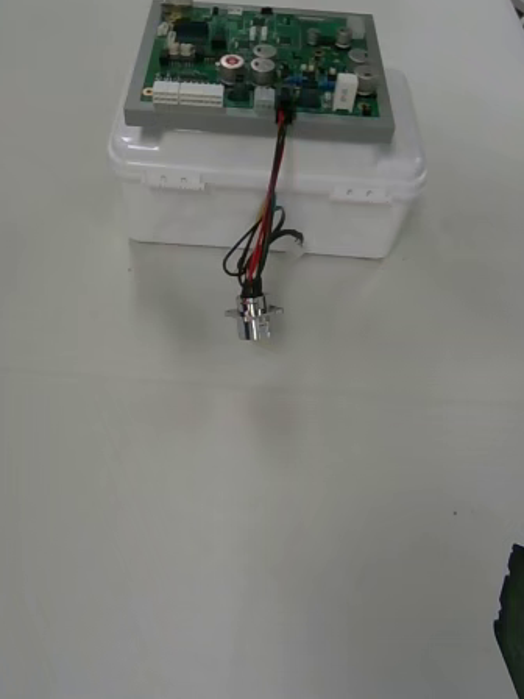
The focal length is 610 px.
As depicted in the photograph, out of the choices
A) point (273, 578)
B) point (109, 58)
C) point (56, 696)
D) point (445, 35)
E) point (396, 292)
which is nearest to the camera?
point (56, 696)

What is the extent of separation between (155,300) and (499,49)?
1.971 ft

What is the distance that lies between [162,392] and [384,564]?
0.641 feet

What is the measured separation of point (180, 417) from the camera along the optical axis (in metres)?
0.457

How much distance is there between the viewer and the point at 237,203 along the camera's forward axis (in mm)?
476

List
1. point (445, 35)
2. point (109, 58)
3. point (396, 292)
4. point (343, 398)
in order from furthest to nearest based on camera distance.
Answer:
point (445, 35), point (109, 58), point (396, 292), point (343, 398)

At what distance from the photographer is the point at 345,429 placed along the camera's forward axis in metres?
0.463

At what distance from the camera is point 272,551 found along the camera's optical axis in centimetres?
41.2

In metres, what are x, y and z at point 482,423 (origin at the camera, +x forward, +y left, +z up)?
(0.476, -0.168, -0.056)

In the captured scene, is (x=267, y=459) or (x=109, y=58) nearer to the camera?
(x=267, y=459)

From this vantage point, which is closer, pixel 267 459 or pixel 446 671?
pixel 446 671

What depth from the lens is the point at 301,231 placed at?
1.671 ft

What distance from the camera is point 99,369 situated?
473 millimetres

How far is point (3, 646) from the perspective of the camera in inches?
14.54

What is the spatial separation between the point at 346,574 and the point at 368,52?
0.392m

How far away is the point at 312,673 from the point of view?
377 mm

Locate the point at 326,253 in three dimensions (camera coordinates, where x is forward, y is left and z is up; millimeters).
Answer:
(535, -57, 85)

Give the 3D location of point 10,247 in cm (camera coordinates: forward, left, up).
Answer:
(53.0, 22.3, 9.1)

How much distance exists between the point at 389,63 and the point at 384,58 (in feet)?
0.036

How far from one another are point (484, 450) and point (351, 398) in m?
0.103

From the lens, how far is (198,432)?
0.453 metres

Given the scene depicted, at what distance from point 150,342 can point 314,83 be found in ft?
0.775
